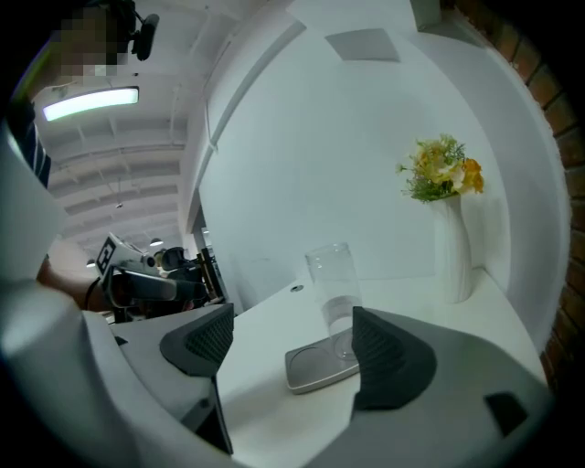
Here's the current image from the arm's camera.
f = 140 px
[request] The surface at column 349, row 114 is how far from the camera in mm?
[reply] 382 mm.
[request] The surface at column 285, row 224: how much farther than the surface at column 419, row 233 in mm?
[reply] 397 mm.
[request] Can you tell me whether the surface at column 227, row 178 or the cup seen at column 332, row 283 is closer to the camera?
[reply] The cup seen at column 332, row 283.
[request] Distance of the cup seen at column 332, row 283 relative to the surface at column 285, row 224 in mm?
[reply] 564 mm.
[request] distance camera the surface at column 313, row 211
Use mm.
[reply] 599 mm.
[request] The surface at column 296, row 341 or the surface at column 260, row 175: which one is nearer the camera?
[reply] The surface at column 296, row 341.
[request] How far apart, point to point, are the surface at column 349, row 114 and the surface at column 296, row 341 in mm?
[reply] 730 mm.
